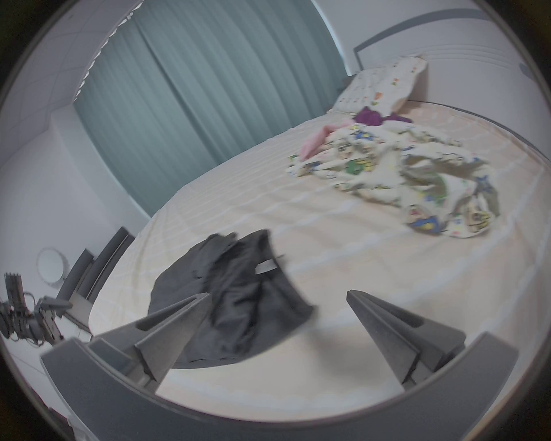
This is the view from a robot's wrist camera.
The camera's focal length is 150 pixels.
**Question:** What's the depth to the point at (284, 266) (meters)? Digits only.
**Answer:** 0.203

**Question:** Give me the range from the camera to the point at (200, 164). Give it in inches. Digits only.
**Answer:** 61.8

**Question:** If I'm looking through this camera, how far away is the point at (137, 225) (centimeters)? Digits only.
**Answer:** 183.8

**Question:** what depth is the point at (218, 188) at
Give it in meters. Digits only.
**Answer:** 0.653

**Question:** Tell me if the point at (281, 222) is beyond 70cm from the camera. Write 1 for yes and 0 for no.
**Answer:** 0

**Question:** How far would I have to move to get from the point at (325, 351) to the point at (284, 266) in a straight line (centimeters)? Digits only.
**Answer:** 11.7

